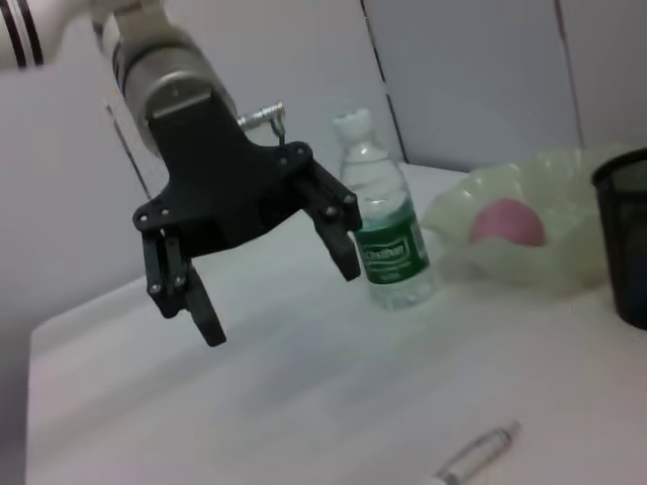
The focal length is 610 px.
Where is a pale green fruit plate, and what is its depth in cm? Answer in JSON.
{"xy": [556, 187], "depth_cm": 62.6}
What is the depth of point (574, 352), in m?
0.42
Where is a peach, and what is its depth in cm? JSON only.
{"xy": [504, 220], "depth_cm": 55.0}
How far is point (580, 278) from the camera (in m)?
0.51
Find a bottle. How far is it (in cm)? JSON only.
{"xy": [383, 227], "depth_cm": 51.9}
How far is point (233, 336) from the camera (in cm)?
61.3
